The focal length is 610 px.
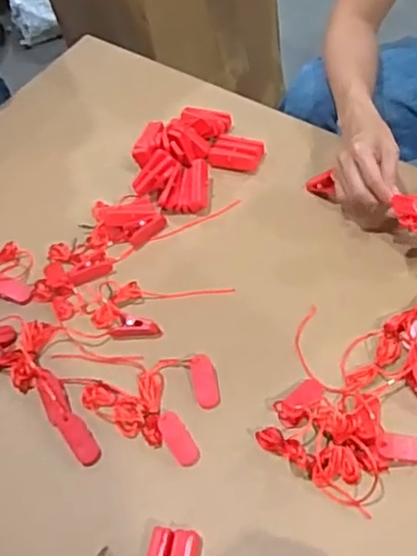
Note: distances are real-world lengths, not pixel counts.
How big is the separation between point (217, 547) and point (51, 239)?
38.5cm

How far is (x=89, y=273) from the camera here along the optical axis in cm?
68.5

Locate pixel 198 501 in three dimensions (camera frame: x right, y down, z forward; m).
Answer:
(-0.007, 0.191, 0.555)

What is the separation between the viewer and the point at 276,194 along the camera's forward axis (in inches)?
28.43

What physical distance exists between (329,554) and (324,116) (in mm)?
513

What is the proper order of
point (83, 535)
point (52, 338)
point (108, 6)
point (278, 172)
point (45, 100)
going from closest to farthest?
point (83, 535) < point (52, 338) < point (278, 172) < point (45, 100) < point (108, 6)

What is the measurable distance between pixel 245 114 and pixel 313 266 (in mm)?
253

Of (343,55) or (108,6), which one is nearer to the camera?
(343,55)

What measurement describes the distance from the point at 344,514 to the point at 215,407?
148 mm

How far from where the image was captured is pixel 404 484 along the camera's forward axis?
20.85 inches

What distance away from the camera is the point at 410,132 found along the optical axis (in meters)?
0.844

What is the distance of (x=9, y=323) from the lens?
2.180 feet

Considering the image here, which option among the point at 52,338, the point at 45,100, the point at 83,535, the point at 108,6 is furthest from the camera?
the point at 108,6

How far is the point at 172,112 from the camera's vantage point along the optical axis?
2.726 feet

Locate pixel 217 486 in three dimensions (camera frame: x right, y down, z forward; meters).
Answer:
(0.011, 0.181, 0.558)

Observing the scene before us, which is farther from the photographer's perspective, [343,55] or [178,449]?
[343,55]

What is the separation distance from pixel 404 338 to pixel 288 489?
0.176m

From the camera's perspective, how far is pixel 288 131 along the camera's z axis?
2.550 ft

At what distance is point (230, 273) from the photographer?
67.8 centimetres

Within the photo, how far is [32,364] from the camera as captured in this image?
0.628 meters

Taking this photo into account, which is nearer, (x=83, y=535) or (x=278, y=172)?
(x=83, y=535)

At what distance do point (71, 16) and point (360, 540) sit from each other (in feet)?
3.465

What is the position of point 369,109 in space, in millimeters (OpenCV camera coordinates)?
(184, -193, 672)
